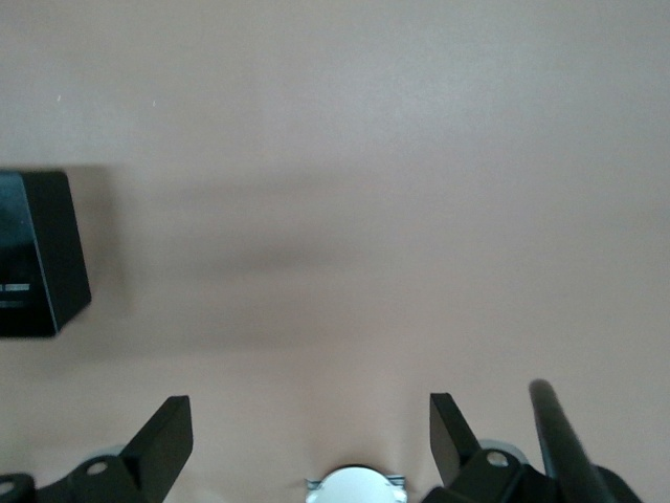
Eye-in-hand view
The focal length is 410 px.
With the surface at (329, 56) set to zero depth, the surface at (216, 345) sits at 13.6 centimetres.
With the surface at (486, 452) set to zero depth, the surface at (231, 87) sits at 47.0 centimetres.
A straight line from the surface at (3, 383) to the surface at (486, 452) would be 91.7 centimetres long.
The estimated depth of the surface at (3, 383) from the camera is 73.0 centimetres.
